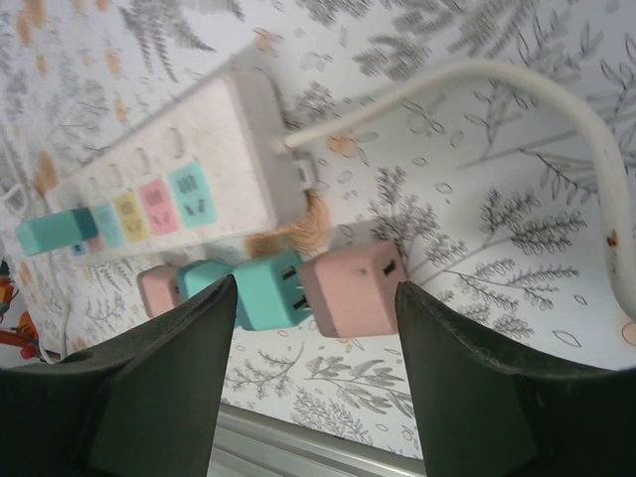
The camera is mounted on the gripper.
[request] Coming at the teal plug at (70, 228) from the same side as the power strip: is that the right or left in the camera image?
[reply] right
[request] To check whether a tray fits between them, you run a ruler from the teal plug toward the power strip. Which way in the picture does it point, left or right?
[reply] right
